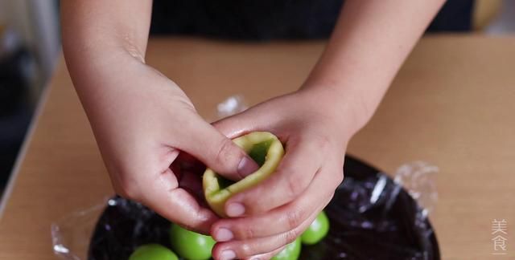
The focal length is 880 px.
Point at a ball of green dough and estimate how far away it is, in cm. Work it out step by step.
Pixel: (316, 229)
Endpoints: (305, 244), (327, 216)
Span in the image = sqrt((327 - 305)^2 + (244 - 216)^2) = 36 px
Physical span ≈ 2.9 cm
Distance from the camera = focal length * physical span / span in the image = 880 * 2.9 / 36 = 70.9 cm
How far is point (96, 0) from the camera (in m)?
0.665
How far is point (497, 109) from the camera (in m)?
0.883
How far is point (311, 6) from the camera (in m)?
0.956
